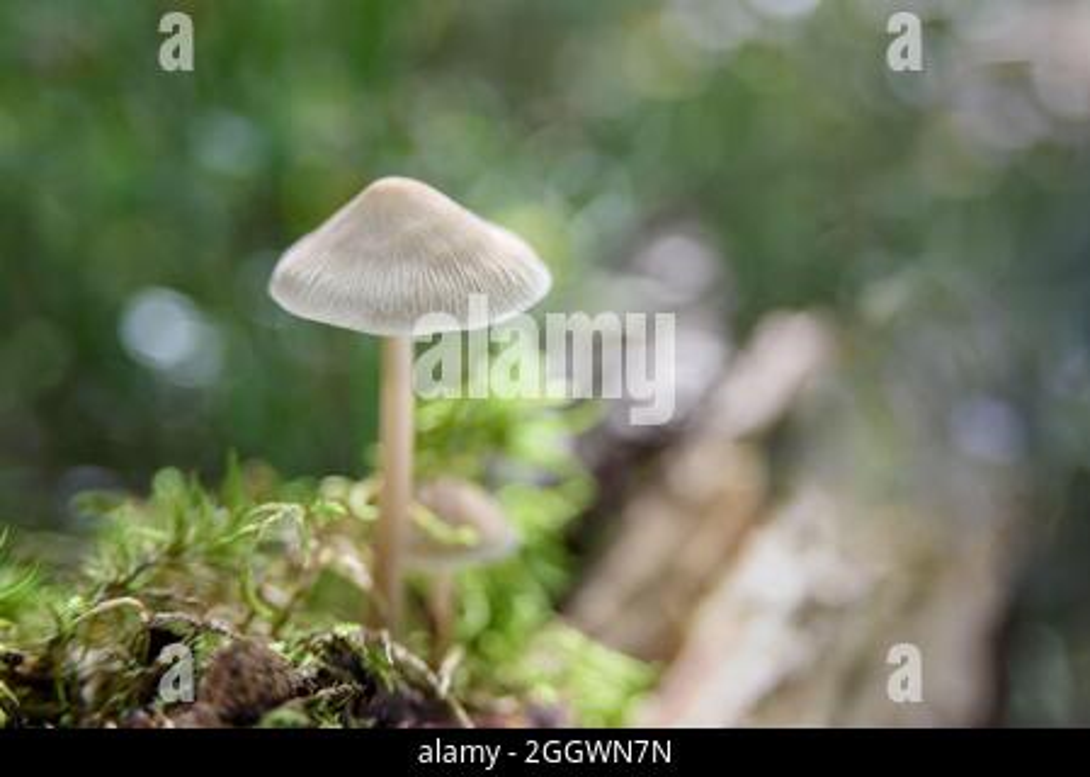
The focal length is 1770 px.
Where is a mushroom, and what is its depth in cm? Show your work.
Pixel: (396, 304)
Endpoints: (387, 625), (416, 183)
Apparent size = √((416 - 387)² + (625 - 183)²) = 443 px
Physical size ≈ 5.1 cm
Distance from the camera = focal length × physical size / apparent size = 1770 × 5.1 / 443 = 20.4 cm
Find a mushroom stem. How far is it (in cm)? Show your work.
Pixel: (394, 474)
Endpoints: (389, 630), (399, 338)
Apparent size = √((399 - 389)² + (630 - 338)²) = 292 px
Physical size ≈ 3.7 cm
Distance from the camera = focal length × physical size / apparent size = 1770 × 3.7 / 292 = 22.4 cm
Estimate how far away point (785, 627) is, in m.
0.290
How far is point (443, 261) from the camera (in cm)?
20.6
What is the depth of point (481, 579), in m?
0.282
